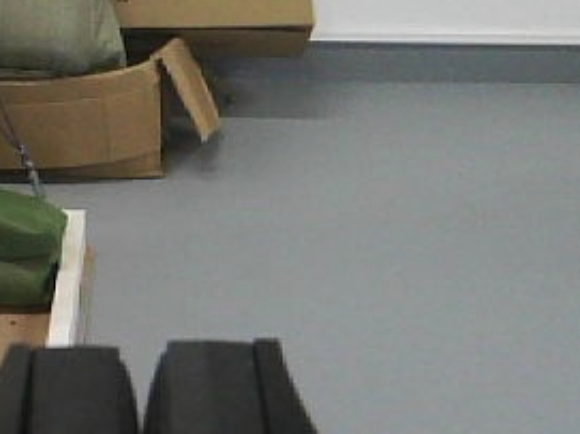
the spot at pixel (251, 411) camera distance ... 0.1 m.
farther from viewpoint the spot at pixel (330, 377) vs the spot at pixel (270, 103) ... The spot at pixel (270, 103).
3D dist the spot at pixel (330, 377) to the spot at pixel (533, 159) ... 1.0 m.
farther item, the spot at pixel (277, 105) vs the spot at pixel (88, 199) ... The spot at pixel (277, 105).
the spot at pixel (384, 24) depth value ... 2.7 m.
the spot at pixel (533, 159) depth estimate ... 2.4 m.
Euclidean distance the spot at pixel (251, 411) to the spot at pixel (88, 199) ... 2.0 m.
